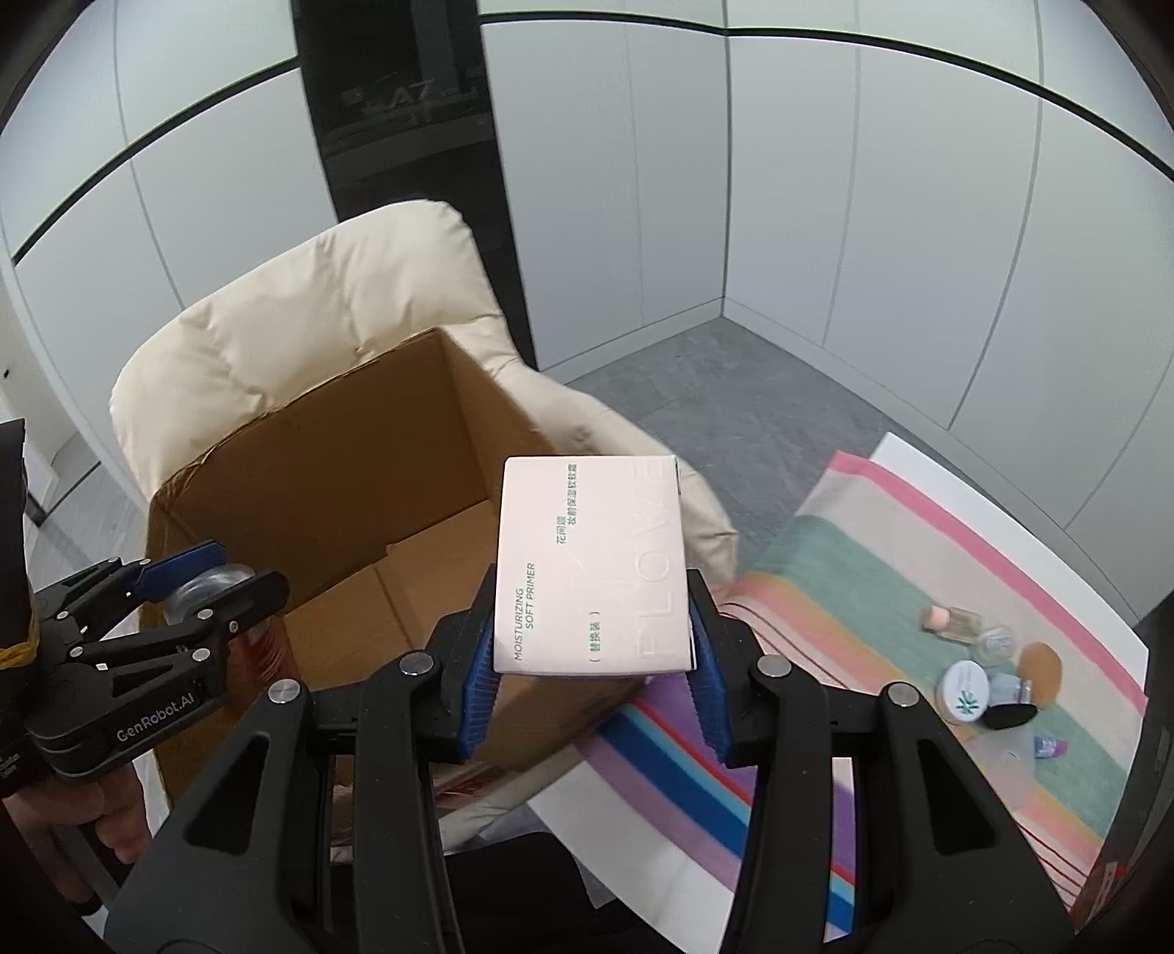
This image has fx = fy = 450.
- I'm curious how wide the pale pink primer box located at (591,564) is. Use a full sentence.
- The breadth of the pale pink primer box located at (591,564) is about 4.2 centimetres.
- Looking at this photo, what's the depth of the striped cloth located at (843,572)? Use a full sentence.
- From where the picture was taken, the striped cloth located at (843,572) is about 35.4 centimetres away.
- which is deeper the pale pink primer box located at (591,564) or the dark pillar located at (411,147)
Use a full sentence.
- Between the pale pink primer box located at (591,564) and the dark pillar located at (411,147), the greater distance from the camera belongs to the dark pillar.
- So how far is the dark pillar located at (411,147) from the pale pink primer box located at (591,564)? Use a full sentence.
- As the crow flies, the dark pillar located at (411,147) to the pale pink primer box located at (591,564) is 96.7 centimetres.
